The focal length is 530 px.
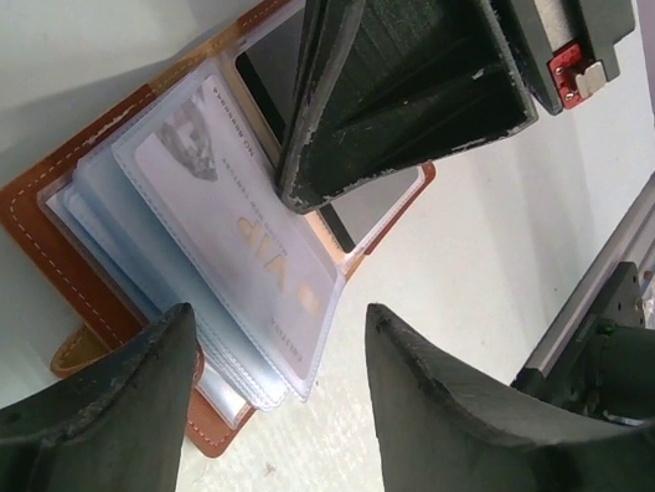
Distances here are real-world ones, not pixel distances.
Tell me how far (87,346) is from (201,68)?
0.292 ft

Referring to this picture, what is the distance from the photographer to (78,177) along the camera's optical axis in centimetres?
13.0

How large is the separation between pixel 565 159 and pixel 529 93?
0.26 m

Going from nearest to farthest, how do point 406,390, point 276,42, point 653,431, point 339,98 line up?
point 653,431
point 406,390
point 339,98
point 276,42

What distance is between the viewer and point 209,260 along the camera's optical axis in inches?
5.84

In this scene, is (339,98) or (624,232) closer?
(339,98)

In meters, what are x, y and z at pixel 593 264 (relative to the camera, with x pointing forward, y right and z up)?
(0.422, 0.201, -0.014)

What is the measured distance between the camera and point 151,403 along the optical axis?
0.305 ft

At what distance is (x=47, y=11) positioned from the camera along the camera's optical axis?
0.14 m

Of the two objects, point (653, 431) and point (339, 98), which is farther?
point (339, 98)

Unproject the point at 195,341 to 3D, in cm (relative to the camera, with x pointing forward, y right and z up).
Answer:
(13.8, -3.5, -2.5)

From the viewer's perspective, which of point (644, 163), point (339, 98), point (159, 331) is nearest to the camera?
point (159, 331)

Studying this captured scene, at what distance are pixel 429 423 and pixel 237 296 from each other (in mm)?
87

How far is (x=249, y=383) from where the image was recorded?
16.4 centimetres

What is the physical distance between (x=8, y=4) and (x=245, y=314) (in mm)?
103

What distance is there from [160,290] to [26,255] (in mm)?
36

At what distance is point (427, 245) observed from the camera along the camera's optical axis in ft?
0.86

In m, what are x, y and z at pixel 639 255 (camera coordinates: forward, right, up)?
(0.482, 0.268, -0.008)

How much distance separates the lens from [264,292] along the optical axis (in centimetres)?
16.6

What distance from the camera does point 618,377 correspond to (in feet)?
1.19

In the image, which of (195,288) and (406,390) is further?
(195,288)

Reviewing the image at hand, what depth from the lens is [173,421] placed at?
109 mm

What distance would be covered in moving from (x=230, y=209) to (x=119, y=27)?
0.06 m
